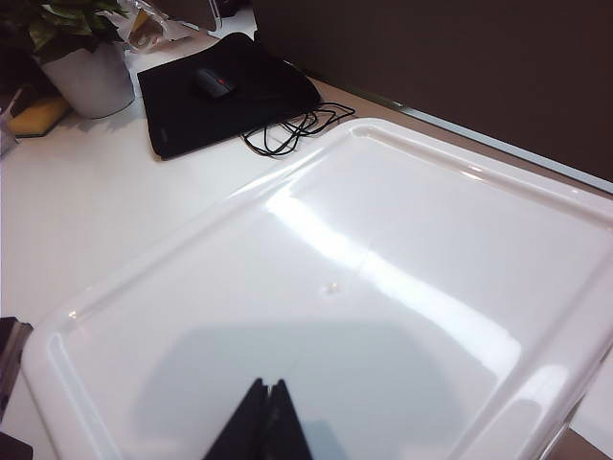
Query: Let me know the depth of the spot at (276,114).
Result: Looks like 687 mm.
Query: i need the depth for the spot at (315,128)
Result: Its depth is about 660 mm.
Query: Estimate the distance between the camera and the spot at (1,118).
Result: 811 mm, roughly.
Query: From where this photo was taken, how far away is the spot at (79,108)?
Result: 819 mm from the camera.
